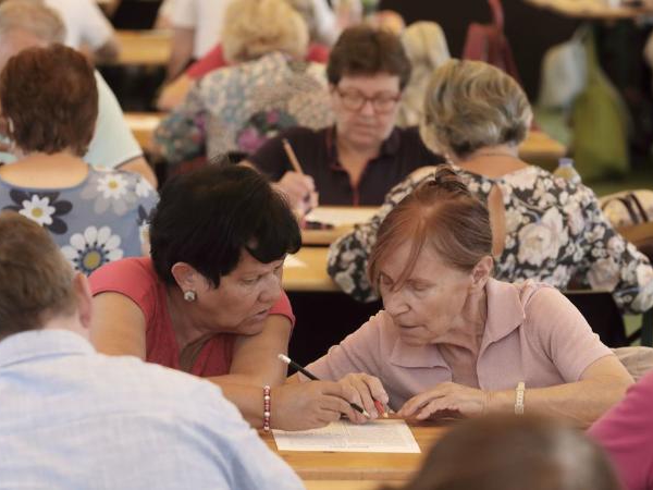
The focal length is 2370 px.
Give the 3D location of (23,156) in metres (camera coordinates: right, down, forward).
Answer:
(-0.75, -0.22, 5.85)

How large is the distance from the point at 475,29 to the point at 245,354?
653 centimetres

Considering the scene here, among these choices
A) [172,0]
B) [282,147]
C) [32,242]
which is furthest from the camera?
[172,0]

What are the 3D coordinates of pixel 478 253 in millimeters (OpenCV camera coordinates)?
(286, 15, 4458)

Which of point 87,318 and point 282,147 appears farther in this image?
point 282,147

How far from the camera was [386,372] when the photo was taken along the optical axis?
4.67 m

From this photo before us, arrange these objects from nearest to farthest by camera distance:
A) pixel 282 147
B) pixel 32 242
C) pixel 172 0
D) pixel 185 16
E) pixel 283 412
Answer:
pixel 32 242 < pixel 283 412 < pixel 282 147 < pixel 185 16 < pixel 172 0

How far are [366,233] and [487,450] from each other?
173 inches

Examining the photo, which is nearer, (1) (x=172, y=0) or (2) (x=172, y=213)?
(2) (x=172, y=213)

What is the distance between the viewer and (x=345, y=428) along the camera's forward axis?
14.0 ft

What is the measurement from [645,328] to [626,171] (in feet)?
26.9

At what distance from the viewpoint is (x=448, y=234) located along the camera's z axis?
4.42 metres

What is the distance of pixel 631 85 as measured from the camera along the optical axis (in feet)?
53.8

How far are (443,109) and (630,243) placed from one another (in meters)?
0.81

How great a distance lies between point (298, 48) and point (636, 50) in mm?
7560

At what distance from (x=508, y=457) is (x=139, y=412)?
1.07m

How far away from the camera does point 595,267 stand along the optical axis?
625 centimetres

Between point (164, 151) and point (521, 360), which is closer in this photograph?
point (521, 360)

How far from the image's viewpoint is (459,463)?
76.8 inches

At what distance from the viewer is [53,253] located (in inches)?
124

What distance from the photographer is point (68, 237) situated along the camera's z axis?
578 cm

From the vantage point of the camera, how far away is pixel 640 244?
23.0ft

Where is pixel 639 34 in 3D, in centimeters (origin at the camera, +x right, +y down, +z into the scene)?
(219, -148, 1659)
